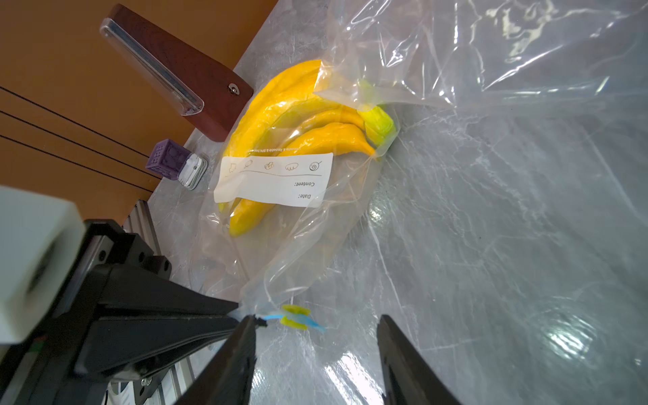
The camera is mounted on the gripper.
To line the gripper up with the banana seen at (338, 138), it should move 1.9 centimetres right and 3.9 centimetres up.
Projected onto the approach axis, the distance from the fingertips to the banana seen at (338, 138) comes to 15.3 centimetres.
